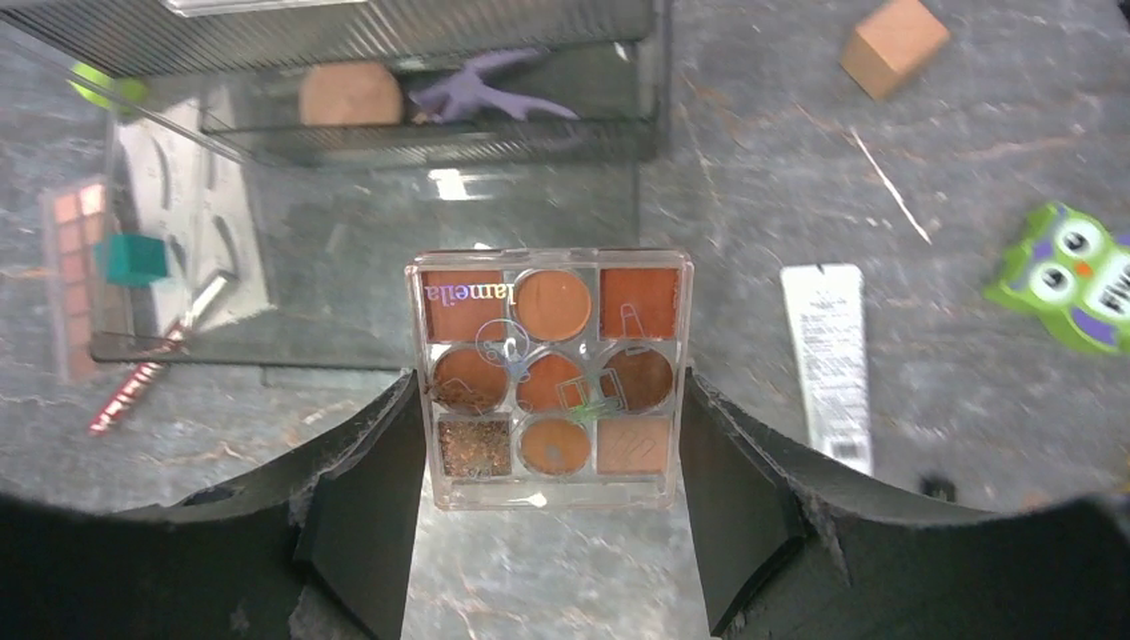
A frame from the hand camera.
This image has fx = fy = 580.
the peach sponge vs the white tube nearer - The white tube.
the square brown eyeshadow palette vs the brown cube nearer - The square brown eyeshadow palette.
